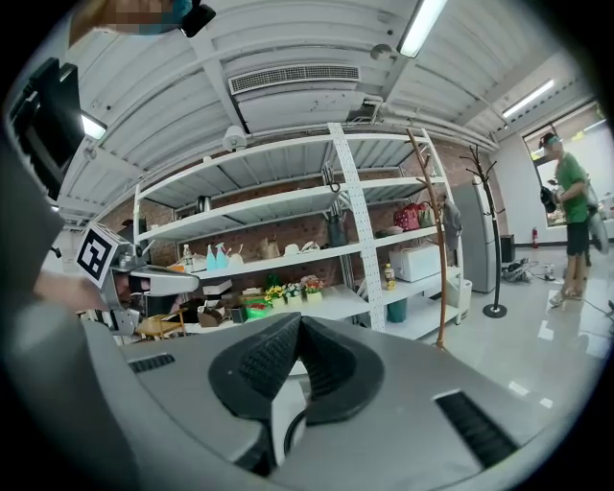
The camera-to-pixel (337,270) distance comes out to 158 centimetres.
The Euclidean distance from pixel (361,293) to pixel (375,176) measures 137 centimetres.
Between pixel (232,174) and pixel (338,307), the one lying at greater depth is pixel (232,174).
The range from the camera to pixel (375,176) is 157 centimetres.
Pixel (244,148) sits 113 centimetres from the camera.
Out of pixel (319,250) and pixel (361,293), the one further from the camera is pixel (361,293).
